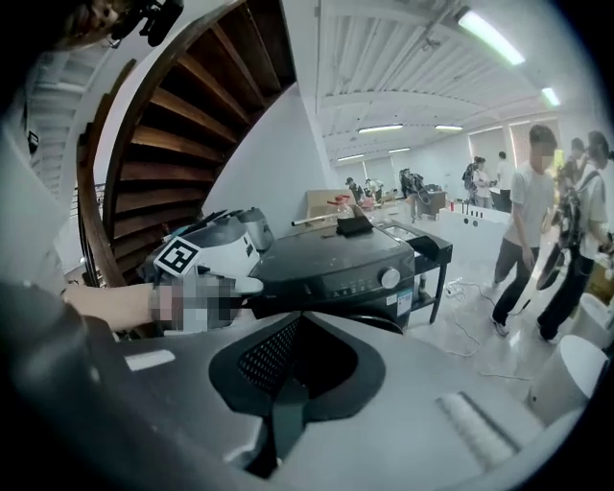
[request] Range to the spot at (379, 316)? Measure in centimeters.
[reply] 44.2 cm.
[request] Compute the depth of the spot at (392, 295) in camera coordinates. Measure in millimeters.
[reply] 418 mm.
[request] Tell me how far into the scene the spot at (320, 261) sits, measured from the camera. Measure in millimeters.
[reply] 489 mm.
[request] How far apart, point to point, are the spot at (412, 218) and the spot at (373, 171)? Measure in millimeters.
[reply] 3056 mm.
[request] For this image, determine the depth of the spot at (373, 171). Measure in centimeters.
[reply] 551.9 cm.
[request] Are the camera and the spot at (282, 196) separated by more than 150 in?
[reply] Nope.
